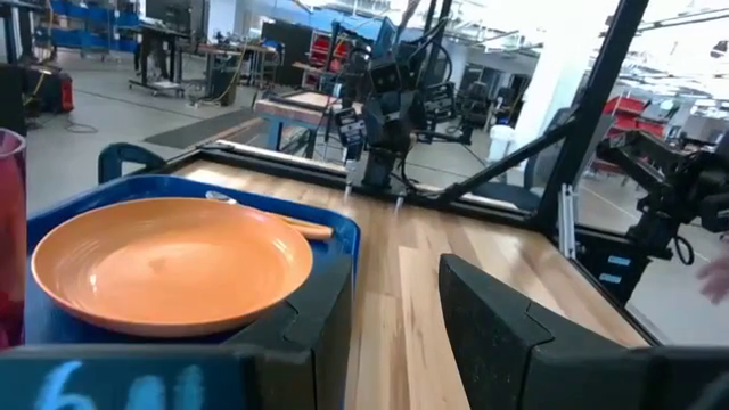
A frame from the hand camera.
The lateral offset of the tray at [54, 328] from the gripper fingertips is 26 cm left.
Ignoring sideways offset, the tray is ahead of the fingertips along the gripper's axis by 14 cm.
The left/right displacement of the plate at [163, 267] relative to the tool tip is 22 cm left.
The camera sees the plate at a depth of 38 cm.
